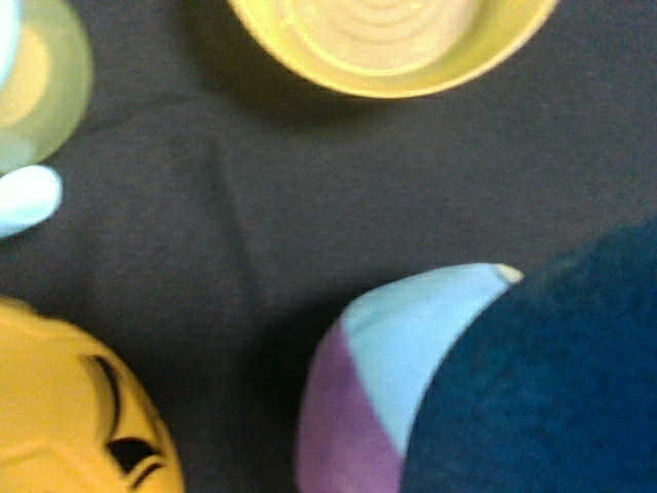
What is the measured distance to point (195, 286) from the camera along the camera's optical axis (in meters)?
0.25

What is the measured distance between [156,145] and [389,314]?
0.13 metres

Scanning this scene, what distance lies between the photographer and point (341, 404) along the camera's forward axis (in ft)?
0.58

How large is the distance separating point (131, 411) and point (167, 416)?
7.0cm

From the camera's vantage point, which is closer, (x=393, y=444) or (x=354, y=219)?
(x=393, y=444)

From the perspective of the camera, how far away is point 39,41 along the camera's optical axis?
23.8cm

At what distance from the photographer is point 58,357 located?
0.18 metres

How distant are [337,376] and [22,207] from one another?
0.12m

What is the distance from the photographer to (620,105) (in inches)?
9.95

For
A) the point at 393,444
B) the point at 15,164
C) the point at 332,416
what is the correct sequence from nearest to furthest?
the point at 393,444
the point at 332,416
the point at 15,164

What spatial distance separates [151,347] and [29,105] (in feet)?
0.34

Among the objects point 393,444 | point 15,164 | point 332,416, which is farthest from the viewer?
point 15,164

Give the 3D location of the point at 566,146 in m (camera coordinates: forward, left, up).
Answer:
(0.253, -0.095, 0.041)

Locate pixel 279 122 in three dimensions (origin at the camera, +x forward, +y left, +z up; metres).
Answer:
(0.253, 0.020, 0.051)

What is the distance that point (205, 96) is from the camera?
25.3 cm

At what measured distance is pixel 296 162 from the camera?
254mm

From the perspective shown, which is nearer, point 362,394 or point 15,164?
point 362,394

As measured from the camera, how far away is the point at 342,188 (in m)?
0.25

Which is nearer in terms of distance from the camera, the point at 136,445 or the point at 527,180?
the point at 136,445

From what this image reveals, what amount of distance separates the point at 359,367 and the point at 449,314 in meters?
0.03

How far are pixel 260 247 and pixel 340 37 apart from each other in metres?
0.09

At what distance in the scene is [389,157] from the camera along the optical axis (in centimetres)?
25.4

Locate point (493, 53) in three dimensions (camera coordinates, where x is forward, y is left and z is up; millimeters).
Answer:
(215, -56, 66)
